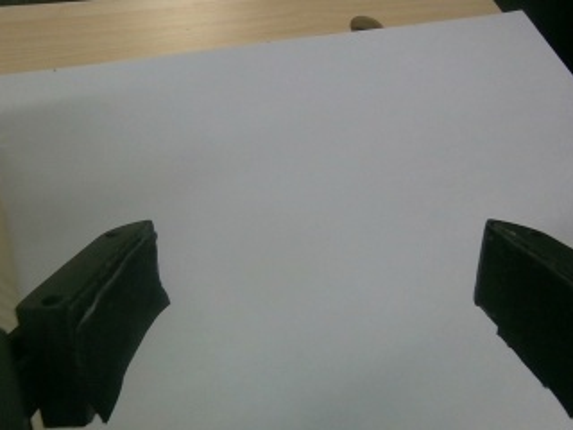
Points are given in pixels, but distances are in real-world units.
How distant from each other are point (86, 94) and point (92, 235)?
0.420ft

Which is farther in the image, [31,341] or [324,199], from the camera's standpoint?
[324,199]

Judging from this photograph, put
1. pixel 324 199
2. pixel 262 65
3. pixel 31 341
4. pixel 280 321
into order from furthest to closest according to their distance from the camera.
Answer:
pixel 262 65
pixel 324 199
pixel 280 321
pixel 31 341

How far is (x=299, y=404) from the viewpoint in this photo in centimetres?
27.0

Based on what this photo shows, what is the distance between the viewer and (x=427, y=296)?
33.0cm

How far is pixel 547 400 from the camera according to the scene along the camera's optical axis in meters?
0.32

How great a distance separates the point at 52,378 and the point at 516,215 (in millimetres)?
427

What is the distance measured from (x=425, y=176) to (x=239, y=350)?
0.24 m

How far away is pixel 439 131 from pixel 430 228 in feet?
0.39

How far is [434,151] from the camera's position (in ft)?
1.31

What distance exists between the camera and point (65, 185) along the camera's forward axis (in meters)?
0.29

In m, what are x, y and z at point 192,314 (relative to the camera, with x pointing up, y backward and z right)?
(-0.071, -0.275, -0.067)

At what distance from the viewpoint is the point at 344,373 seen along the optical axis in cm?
28.6

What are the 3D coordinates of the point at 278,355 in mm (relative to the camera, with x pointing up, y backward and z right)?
(-101, -279, -6)

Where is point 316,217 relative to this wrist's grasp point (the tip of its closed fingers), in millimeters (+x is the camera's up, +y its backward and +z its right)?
(5, -219, 17)

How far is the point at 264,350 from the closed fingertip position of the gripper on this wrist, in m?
0.19

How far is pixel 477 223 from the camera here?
377 mm

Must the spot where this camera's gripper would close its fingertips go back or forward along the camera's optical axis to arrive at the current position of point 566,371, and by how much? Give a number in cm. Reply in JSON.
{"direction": "back", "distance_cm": 4.1}

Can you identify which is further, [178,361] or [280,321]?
[280,321]

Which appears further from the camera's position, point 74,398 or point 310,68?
point 310,68

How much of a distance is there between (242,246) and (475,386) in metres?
0.21

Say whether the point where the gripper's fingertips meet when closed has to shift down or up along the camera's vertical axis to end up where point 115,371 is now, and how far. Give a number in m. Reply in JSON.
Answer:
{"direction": "down", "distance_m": 0.022}

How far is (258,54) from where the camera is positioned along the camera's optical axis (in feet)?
1.28

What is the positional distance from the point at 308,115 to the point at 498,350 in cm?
26.6

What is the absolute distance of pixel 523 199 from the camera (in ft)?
1.33

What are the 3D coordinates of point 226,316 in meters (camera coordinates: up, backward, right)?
(-0.073, -0.280, -0.043)

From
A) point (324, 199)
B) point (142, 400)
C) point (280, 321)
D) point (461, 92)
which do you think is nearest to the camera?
point (142, 400)
